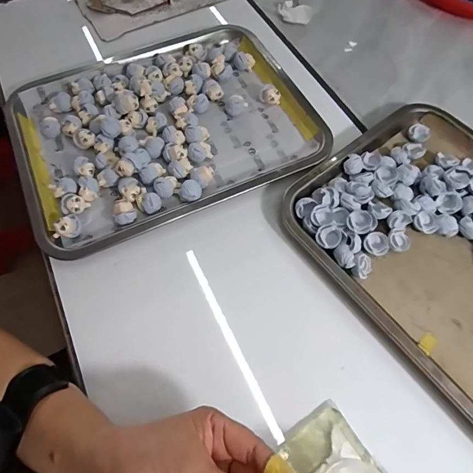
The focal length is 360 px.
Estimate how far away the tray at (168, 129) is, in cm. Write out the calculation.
Edges: (30, 224), (317, 112)
True size ≈ 39.3 cm
Size in pixels = √((317 − 30)² + (224 − 112)²) = 308 px
Depth = focal length × true size / size in pixels = 360 × 39.3 / 308 = 45.9 cm
